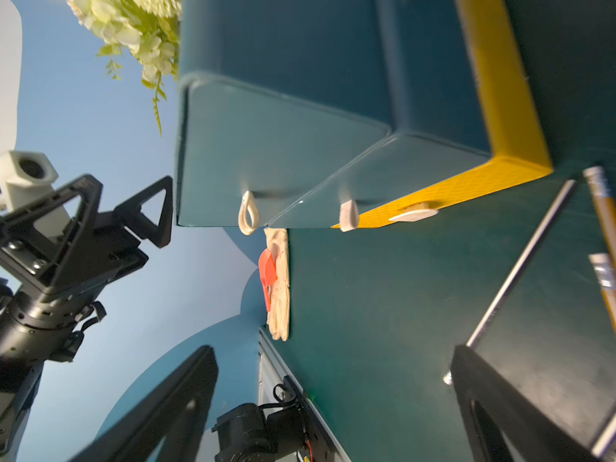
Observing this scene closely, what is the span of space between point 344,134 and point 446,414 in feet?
0.870

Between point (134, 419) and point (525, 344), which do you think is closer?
point (134, 419)

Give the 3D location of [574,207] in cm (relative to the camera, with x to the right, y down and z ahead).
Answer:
(17.4, -1.4, 15.6)

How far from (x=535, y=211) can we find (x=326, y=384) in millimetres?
378

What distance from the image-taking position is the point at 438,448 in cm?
24.4

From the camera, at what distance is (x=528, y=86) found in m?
0.175

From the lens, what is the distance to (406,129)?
96 mm

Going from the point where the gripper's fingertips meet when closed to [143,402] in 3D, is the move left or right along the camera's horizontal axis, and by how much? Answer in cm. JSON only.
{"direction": "left", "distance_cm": 6.0}

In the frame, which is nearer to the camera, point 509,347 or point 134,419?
point 134,419

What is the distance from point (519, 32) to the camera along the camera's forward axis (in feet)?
0.598

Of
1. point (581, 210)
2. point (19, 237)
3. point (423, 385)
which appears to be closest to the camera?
point (581, 210)

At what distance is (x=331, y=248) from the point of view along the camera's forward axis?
42.2 centimetres

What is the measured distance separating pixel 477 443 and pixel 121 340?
78.7cm

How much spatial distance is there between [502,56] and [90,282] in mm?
369

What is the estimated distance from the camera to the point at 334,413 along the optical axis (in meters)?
0.405

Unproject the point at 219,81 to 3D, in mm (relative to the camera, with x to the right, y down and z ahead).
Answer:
(-23, -37, 70)

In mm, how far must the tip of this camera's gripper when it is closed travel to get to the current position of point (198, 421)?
51

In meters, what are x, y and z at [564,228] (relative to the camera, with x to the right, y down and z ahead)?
(0.171, -0.001, 0.160)

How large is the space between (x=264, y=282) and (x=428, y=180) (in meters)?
0.539

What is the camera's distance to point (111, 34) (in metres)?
0.278

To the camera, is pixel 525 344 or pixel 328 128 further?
pixel 525 344

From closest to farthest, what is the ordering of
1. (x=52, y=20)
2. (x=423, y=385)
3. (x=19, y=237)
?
(x=19, y=237), (x=423, y=385), (x=52, y=20)

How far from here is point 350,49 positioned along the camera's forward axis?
0.089 m

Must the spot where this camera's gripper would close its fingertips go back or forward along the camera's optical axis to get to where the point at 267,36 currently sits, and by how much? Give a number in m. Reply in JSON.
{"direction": "back", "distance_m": 0.019}

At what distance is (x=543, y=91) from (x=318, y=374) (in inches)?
17.85

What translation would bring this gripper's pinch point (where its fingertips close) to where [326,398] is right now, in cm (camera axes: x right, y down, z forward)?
(1.9, 20.5, 33.4)

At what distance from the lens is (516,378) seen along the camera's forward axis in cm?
18.6
